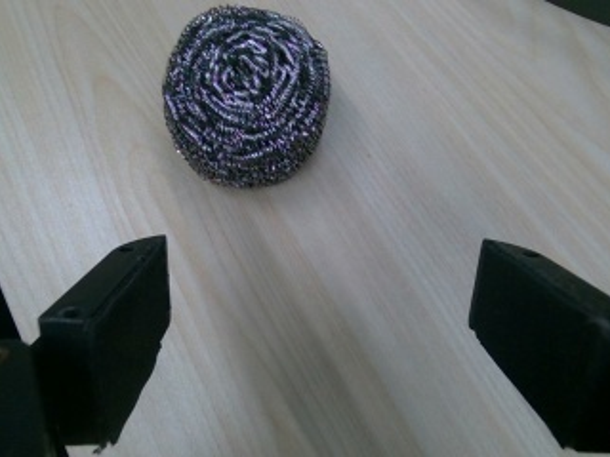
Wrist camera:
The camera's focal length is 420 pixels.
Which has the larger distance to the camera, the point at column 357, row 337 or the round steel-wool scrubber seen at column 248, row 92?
point at column 357, row 337
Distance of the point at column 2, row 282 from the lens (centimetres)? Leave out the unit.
15.0
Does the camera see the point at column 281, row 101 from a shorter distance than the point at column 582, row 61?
yes
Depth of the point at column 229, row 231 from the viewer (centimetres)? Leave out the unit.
15.9
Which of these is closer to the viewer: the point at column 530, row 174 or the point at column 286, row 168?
point at column 286, row 168
